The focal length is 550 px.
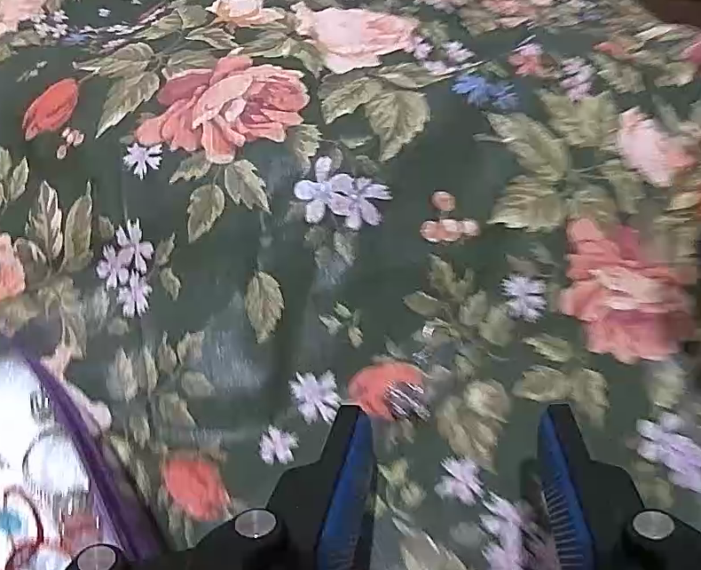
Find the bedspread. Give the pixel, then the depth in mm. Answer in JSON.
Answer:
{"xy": [279, 113], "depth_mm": 184}

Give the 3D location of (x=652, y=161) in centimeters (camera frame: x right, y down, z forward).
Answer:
(12.0, -5.1, 19.2)

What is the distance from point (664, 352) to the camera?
162mm

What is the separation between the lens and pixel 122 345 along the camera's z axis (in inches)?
6.28

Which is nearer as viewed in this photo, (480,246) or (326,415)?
(326,415)

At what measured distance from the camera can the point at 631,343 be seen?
166mm

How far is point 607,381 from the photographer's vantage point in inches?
6.25

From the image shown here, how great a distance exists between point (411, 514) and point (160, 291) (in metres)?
0.100

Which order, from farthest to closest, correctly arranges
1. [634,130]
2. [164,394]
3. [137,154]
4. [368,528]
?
[634,130] → [137,154] → [164,394] → [368,528]

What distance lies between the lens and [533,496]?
0.449ft

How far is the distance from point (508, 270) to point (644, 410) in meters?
0.065

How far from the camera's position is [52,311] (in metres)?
0.163

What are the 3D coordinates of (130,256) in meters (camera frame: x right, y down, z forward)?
(-0.072, -0.009, 0.168)

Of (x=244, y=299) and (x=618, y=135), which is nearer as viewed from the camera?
(x=244, y=299)

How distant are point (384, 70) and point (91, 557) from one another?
0.623 ft

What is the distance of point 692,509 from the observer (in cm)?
13.1

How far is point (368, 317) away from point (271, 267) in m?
0.033

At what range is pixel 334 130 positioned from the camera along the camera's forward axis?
0.178 metres
